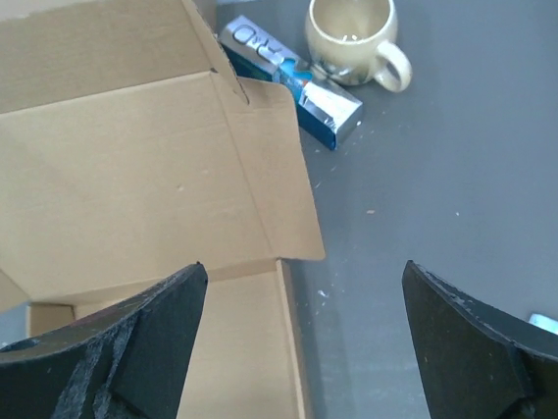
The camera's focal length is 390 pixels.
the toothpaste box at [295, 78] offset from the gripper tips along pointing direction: 0.313 m
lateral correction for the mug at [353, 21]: right
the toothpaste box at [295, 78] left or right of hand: left
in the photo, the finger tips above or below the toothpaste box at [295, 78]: below
